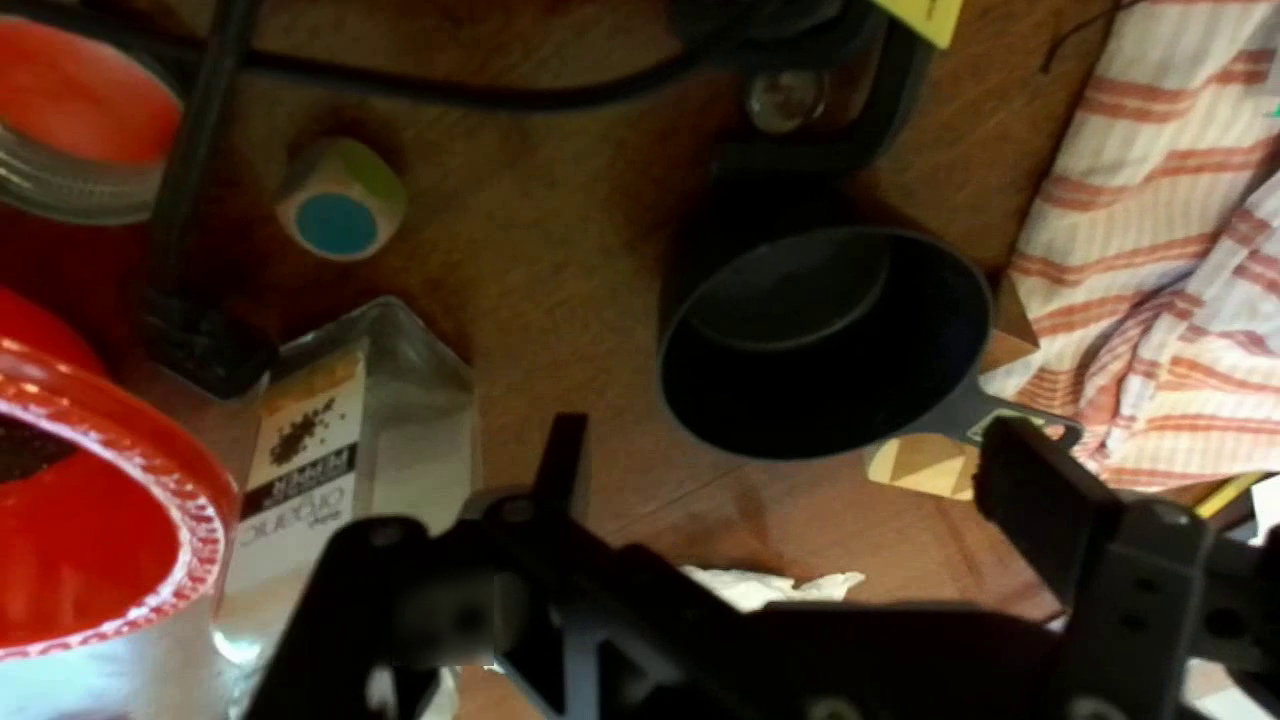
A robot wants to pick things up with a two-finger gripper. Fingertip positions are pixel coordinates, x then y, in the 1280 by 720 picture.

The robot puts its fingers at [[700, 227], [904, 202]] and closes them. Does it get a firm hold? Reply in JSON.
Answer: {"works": false, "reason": "too_narrow"}

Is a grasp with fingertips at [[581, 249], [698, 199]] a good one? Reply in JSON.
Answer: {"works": false, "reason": "finger_hits_object"}

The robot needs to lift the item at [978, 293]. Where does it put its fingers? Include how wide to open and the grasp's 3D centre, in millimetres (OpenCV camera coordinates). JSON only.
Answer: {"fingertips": [[620, 369], [718, 326]], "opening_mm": 31, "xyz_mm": [6, -4, 209]}

